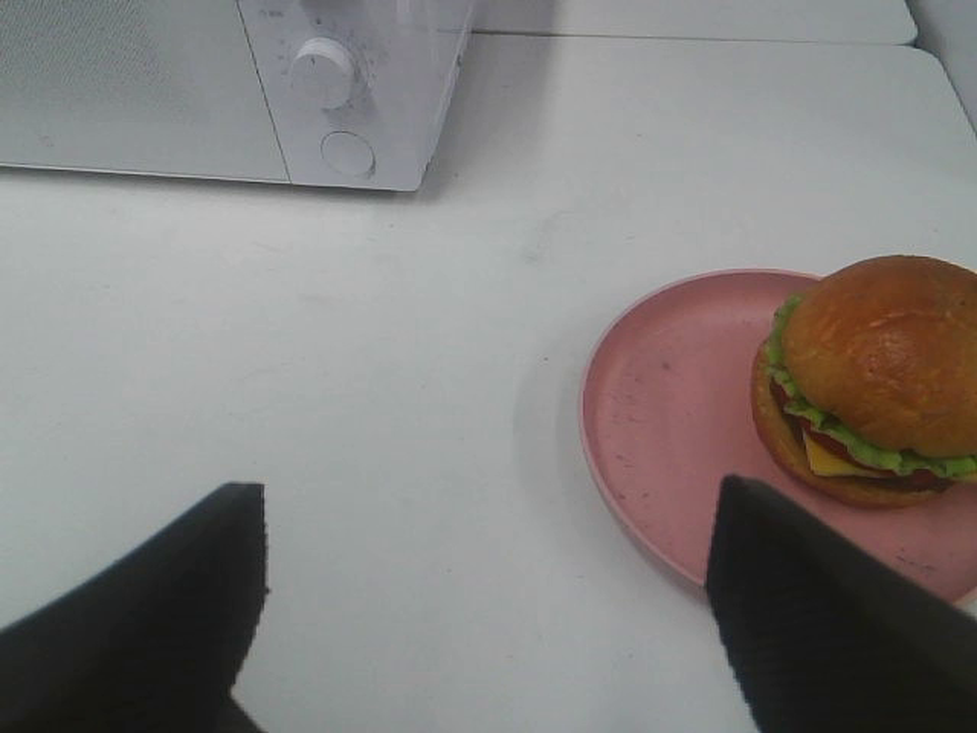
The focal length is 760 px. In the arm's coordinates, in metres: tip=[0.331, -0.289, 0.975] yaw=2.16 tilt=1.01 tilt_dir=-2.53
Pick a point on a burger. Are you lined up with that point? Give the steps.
Burger: pixel (878, 384)
Going straight down, the gripper lands: below the picture
Gap right in the picture ≈ 0.160 m
Gap up in the picture ≈ 0.128 m
Picture right, in the arm's axes = (cos(yaw), sin(yaw)) = (cos(2.16), sin(2.16)) = (-0.556, 0.831)
Picture up, in the arm's axes = (-sin(yaw), cos(yaw)) = (-0.831, -0.556)
Move = gap right × picture right + gap up × picture up = 0.160 × (-0.556, 0.831) + 0.128 × (-0.831, -0.556) = (-0.195, 0.062) m
Target = tip + move = (0.331, -0.289) + (-0.195, 0.062) = (0.136, -0.227) m
Distance to move = √((-0.195)² + 0.062²) = 0.205 m
Lined up (within 0.02 m)? 0.205 ≥ 0.02, so no
